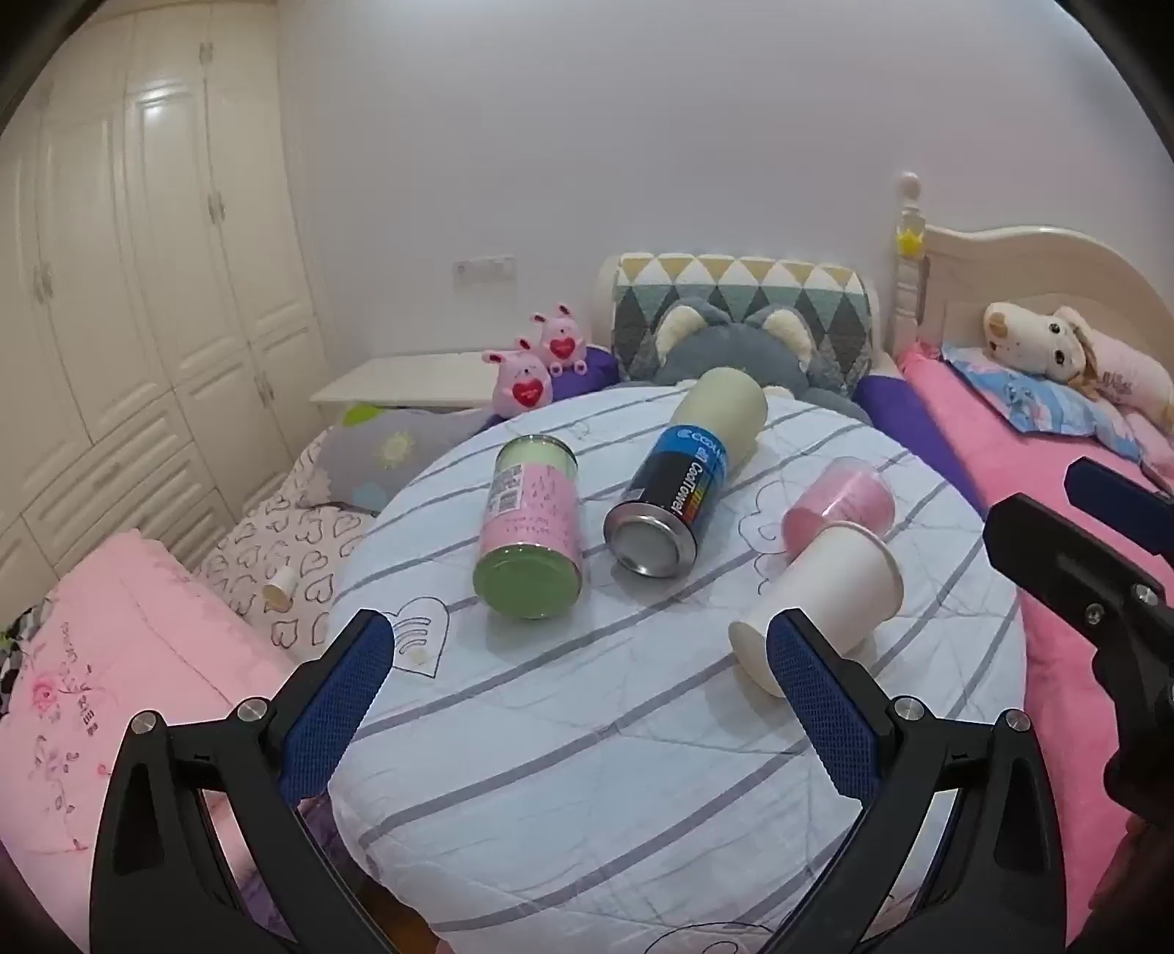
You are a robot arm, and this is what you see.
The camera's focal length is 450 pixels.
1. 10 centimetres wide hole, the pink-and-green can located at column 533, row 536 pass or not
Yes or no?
Yes.
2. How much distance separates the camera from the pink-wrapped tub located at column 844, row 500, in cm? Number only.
26.4
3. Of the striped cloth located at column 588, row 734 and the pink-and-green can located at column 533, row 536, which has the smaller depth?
striped cloth
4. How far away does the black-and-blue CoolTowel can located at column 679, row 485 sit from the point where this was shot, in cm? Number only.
29.3
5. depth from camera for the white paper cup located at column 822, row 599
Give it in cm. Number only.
20.0
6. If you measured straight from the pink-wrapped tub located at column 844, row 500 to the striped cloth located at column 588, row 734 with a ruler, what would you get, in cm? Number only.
21.7
